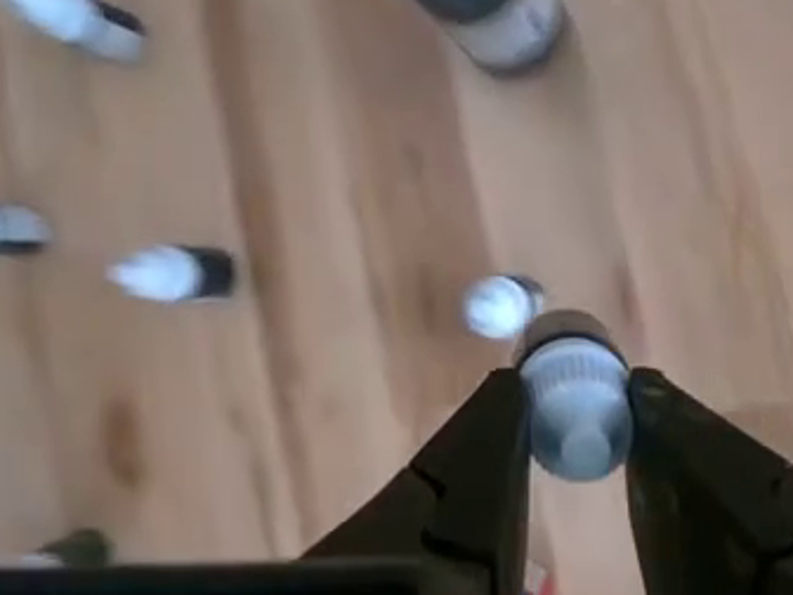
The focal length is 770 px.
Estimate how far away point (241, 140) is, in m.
0.28
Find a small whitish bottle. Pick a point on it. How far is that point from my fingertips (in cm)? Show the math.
Where the fingertips would meet: at (575, 400), depth ~ 10.9 cm
Small whitish bottle: at (168, 275), depth ~ 24.2 cm
Ahead = object depth - fingertip depth = 24.2 - 10.9 = 13.3 cm
Right of the fingertips ~ -11.6 cm
Down from the fingertips ~ -1.7 cm
Total distance = sqrt(ahead**2 + right**2 + down**2) = sqrt(13.3**2 + (-11.6)**2 + (-1.7)**2) = 17.7 cm
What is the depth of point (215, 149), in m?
0.28
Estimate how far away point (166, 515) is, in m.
0.28
